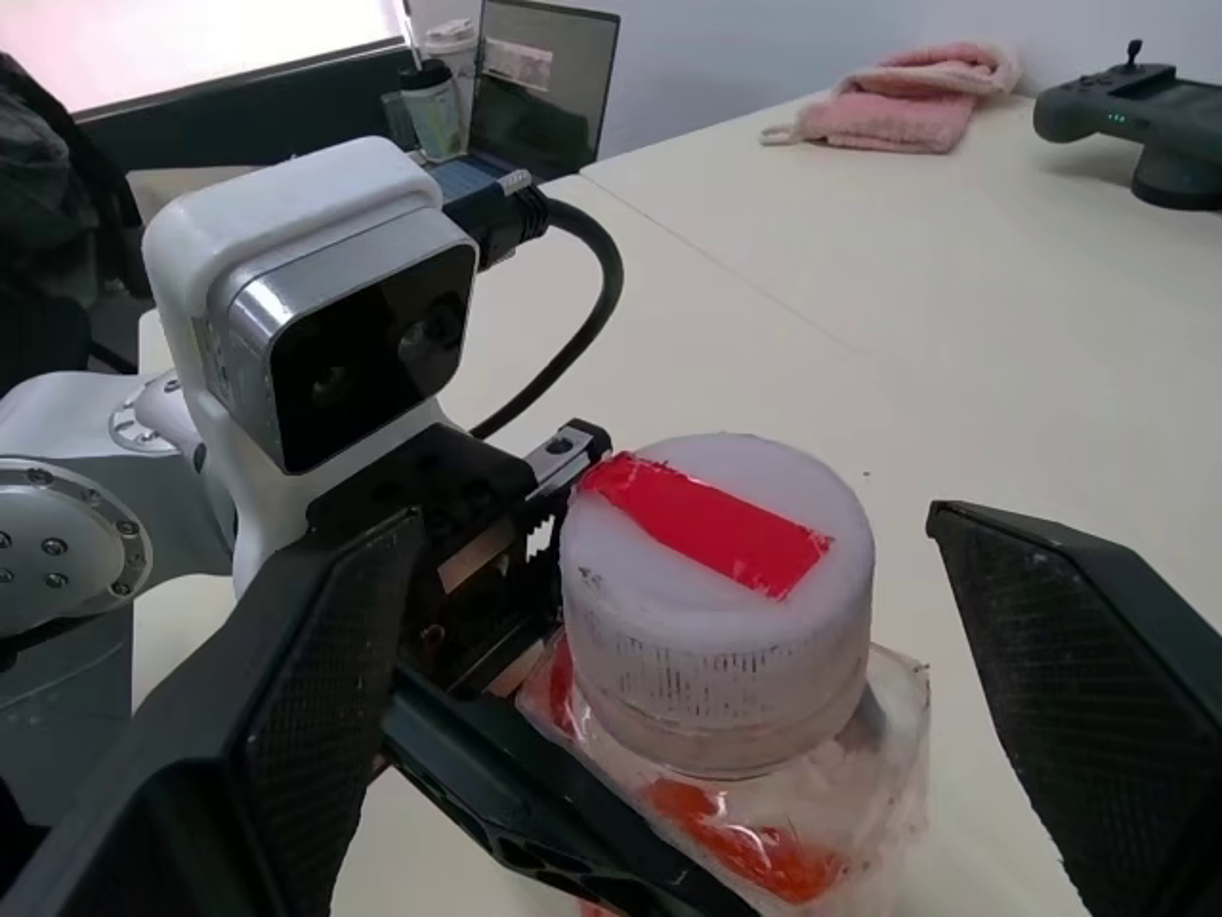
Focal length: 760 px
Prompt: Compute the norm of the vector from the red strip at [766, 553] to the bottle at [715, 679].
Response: About 1.6 centimetres.

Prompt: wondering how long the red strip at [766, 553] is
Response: About 3.1 centimetres.

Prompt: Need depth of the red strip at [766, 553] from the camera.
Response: About 8.9 centimetres.

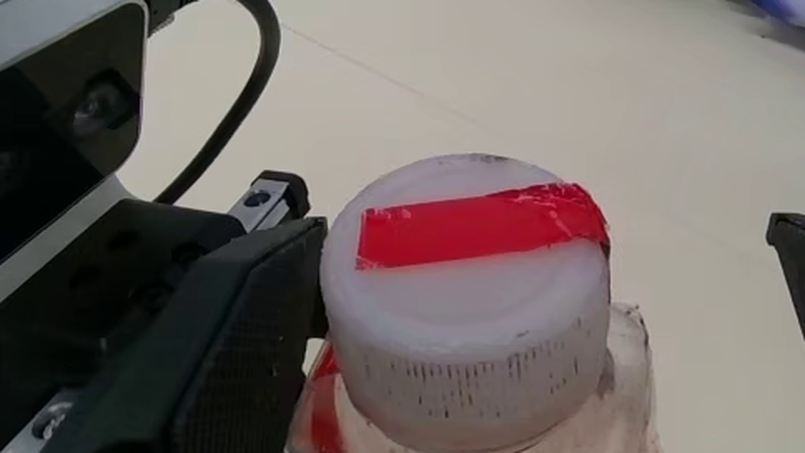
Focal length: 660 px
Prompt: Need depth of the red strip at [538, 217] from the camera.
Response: About 9.8 centimetres.

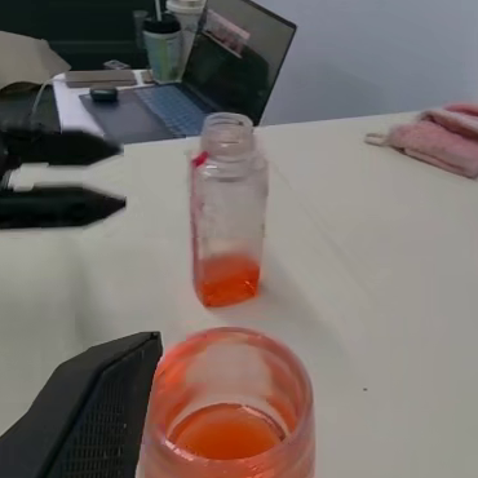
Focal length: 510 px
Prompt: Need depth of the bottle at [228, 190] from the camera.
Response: About 36.3 centimetres.

